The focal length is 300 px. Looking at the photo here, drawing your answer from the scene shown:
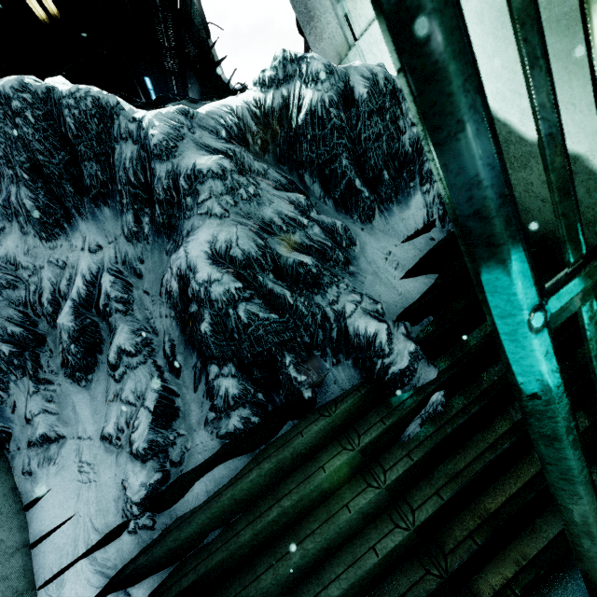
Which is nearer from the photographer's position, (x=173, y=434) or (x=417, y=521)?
(x=417, y=521)

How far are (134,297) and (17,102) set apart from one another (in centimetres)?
120

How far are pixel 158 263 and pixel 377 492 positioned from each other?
5.92 feet

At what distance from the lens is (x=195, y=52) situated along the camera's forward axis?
20.5 feet

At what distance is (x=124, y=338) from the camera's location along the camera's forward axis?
5.82ft

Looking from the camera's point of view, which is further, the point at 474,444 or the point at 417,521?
the point at 474,444

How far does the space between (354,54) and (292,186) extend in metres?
1.47

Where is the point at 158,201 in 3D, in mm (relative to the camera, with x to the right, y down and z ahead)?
(-814, -565, 1730)

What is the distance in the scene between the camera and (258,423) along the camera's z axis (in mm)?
1764

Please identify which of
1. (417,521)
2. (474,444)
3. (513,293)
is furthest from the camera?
(474,444)

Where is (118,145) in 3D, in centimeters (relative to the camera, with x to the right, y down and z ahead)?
(-106, -90, 175)

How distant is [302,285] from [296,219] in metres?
0.39

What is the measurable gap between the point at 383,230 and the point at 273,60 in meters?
1.27

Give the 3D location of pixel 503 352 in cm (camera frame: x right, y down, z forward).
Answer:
(49, 13, 72)

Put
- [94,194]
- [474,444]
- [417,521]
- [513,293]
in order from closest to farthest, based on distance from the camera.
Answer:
[513,293] < [417,521] < [474,444] < [94,194]

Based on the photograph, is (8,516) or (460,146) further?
(8,516)

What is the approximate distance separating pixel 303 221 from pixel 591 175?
152 centimetres

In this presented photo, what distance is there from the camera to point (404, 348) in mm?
1747

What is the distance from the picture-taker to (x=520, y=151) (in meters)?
1.78

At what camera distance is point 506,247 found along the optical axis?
587 millimetres

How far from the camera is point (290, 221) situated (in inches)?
68.4

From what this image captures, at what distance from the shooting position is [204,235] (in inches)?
62.5

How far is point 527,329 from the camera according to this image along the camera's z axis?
0.66 meters
